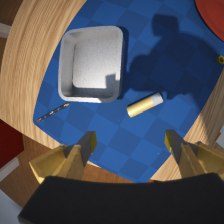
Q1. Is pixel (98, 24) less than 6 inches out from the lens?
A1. No.

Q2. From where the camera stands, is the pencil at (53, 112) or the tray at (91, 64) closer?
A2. tray

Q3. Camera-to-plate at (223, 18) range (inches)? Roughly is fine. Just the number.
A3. 6

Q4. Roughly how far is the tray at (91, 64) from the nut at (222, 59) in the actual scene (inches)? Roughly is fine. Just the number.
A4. 12

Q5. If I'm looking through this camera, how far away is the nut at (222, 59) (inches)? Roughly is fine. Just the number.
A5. 7

